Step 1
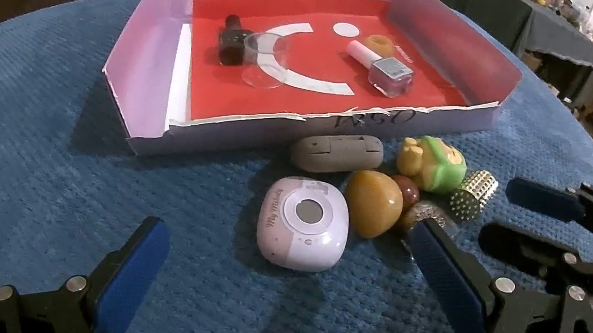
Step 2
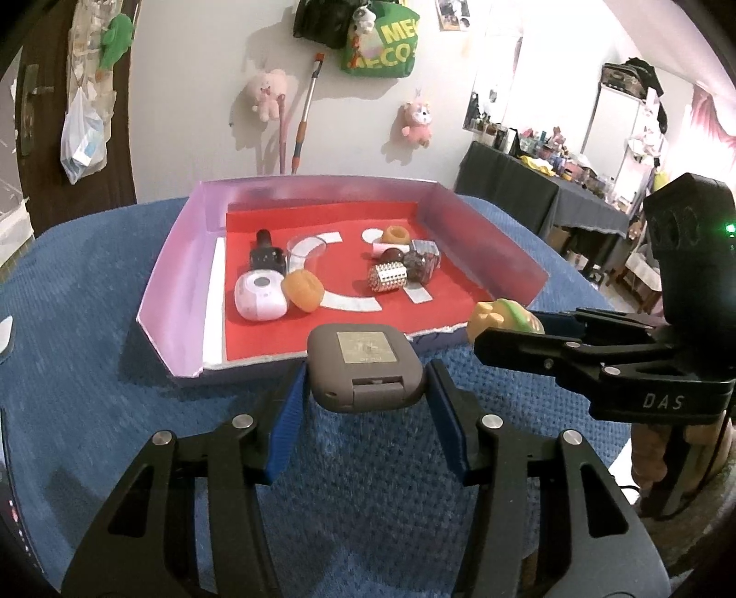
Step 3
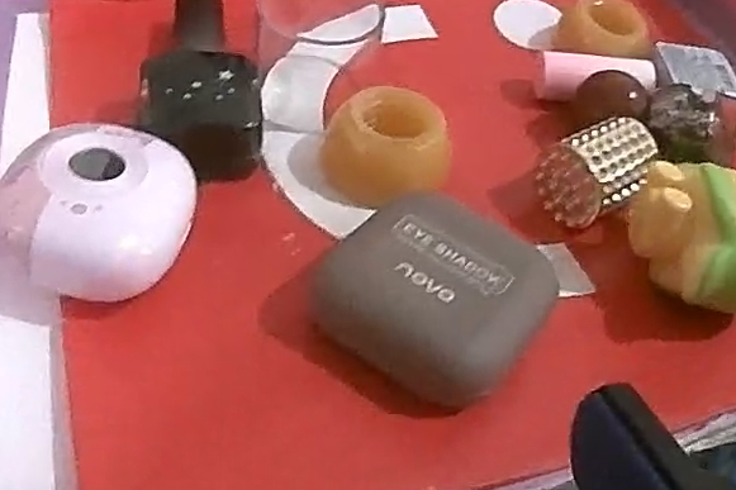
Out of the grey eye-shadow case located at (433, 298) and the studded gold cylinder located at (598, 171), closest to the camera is the grey eye-shadow case.
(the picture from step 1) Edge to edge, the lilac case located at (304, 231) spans 0.045 metres.
